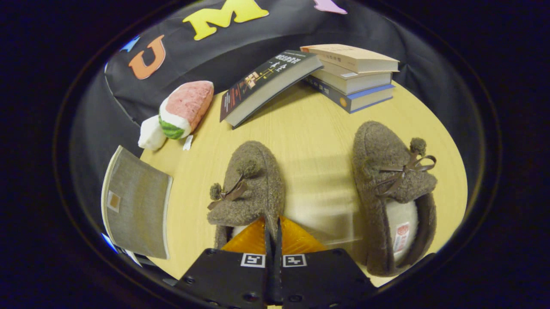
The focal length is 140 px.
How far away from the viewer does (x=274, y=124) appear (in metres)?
0.29

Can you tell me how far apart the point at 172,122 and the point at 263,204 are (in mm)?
350

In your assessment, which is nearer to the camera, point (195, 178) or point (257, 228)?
point (257, 228)

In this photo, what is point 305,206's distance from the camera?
0.17m

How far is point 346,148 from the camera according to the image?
0.682 ft

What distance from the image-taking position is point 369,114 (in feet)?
0.79

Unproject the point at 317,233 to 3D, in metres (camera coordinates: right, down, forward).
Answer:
(0.048, 0.111, 0.143)

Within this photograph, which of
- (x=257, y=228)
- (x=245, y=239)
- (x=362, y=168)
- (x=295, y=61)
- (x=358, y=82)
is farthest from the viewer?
(x=295, y=61)

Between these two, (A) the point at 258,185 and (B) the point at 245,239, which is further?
(A) the point at 258,185

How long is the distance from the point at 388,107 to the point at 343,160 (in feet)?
0.74

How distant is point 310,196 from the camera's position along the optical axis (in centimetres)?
17.8

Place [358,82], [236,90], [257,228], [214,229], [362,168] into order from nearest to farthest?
[257,228] → [362,168] → [214,229] → [358,82] → [236,90]

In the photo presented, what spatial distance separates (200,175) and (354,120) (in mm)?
343

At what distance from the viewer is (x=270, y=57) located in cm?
44.6

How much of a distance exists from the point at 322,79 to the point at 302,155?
221 millimetres

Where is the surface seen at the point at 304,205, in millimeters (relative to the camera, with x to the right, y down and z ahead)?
(33, 75, 172)

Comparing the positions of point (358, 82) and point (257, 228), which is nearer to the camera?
point (257, 228)

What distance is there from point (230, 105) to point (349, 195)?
1.060 feet

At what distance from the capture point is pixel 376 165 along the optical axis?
11.6 cm

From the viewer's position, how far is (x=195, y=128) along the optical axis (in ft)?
1.28

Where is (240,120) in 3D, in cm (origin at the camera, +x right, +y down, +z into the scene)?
(-8.8, -9.4, 30.0)

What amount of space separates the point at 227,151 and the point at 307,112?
196 millimetres

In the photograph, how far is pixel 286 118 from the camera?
29.2cm
